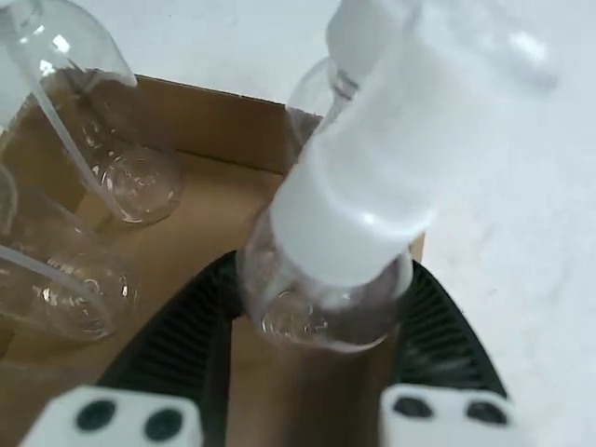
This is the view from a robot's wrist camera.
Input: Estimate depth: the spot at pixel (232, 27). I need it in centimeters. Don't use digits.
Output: twenty-five centimetres
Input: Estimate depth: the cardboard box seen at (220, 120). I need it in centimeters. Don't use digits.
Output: eighteen centimetres
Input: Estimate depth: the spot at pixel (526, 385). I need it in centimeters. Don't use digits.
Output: seventeen centimetres
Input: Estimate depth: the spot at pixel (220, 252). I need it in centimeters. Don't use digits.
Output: nineteen centimetres
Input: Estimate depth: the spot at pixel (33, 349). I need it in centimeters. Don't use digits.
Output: seventeen centimetres
